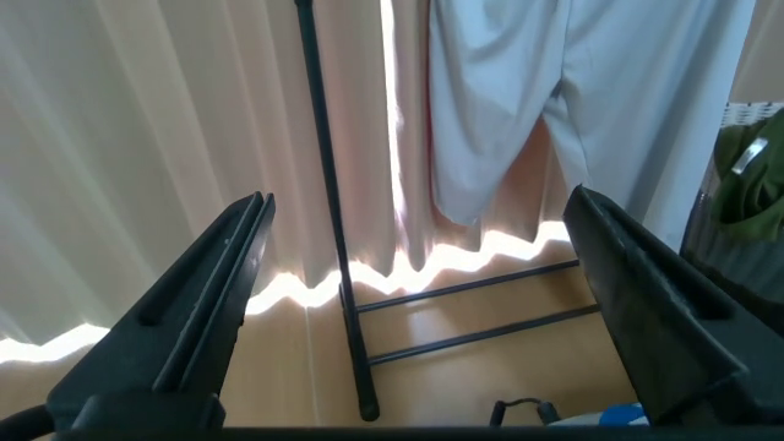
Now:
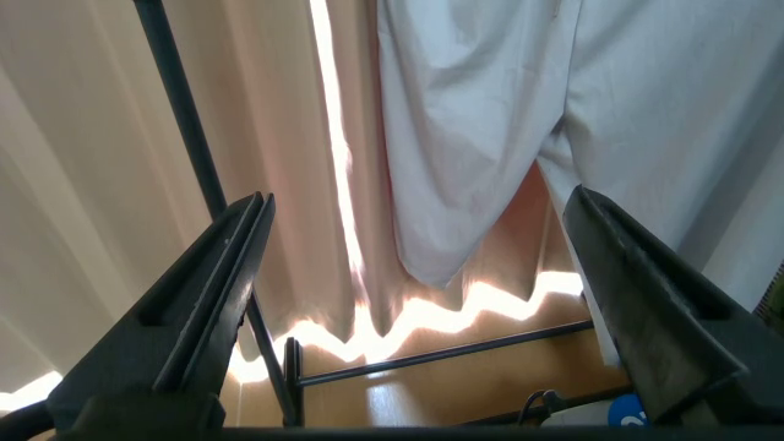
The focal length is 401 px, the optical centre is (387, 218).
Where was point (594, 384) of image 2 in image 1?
[587, 301]
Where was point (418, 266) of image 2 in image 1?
[450, 205]
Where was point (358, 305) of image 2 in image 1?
[398, 246]
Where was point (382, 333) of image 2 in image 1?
[418, 269]
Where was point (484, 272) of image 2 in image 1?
[497, 220]
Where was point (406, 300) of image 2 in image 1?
[434, 245]
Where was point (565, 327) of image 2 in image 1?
[560, 264]
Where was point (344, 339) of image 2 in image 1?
[386, 275]
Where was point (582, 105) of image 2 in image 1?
[573, 72]
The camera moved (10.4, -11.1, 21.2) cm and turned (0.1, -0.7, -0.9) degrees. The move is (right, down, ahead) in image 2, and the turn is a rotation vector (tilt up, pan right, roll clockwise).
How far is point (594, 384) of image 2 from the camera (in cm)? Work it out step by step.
In image 1: (587, 301)
Lens distortion: small
Without the rotation = (587, 301) rotated by (-0.1, 0.7, 0.9) degrees = (592, 305)
Parallax in y = 305 - 384 = -79 px
Pixels from centre = 305 - 218 = 87 px
Depth = (focal length * move down - pixels from centre * move ahead) / parallax = (401 * (-11.1) - 87 * 21.2) / (-79) = (-4451.1 - 1844.4) / (-79) = -6295.5 / (-79) = 79.7 cm
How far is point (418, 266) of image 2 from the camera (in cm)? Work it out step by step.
In image 1: (450, 205)
Lens distortion: small
Without the rotation = (450, 205) rotated by (-0.1, 0.7, 0.9) degrees = (455, 207)
Parallax in y = 207 - 266 = -59 px
Pixels from centre = 207 - 218 = -11 px
Depth = (focal length * move down - pixels from centre * move ahead) / parallax = (401 * (-11.1) - (-11) * 21.2) / (-59) = (-4451.1 - (-233.2)) / (-59) = -4217.9 / (-59) = 71.5 cm
